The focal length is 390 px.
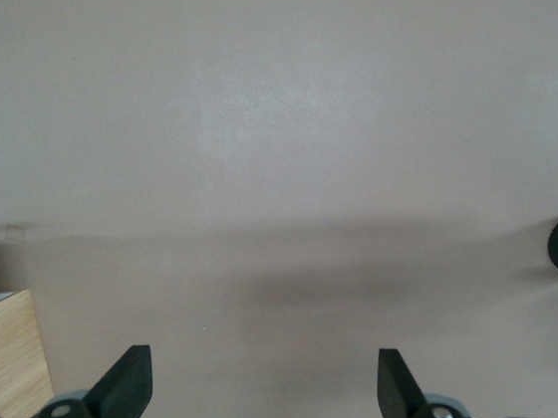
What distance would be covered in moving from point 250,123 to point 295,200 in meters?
0.121

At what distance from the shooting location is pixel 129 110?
20.92 inches

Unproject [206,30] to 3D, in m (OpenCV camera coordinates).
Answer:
(-0.095, -0.236, 0.514)

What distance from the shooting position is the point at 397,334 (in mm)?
557

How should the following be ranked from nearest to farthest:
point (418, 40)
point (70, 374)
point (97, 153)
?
point (418, 40), point (97, 153), point (70, 374)

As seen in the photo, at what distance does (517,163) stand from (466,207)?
91 millimetres

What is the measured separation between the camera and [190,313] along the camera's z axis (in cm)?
56.4

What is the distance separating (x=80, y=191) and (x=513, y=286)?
0.633m

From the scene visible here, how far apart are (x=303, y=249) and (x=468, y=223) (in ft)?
0.775

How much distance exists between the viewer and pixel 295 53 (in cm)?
51.3

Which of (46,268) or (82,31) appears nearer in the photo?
(82,31)

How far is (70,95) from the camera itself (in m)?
0.532

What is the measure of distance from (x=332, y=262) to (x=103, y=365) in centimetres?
37.7

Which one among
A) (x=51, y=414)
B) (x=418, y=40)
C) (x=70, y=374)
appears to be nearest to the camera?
(x=51, y=414)

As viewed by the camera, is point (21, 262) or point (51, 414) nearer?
point (51, 414)

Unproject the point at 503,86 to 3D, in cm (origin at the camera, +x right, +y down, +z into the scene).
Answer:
(30.2, -16.5, 50.6)

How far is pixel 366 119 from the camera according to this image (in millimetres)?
520

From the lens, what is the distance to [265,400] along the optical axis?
57.8 centimetres

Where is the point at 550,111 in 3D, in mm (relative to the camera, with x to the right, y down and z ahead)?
(369, -132, 507)

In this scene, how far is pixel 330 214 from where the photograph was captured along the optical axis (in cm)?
53.8

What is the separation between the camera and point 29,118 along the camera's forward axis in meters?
0.538

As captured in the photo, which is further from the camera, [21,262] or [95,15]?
[21,262]

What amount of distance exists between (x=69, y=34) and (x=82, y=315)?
39.3 cm
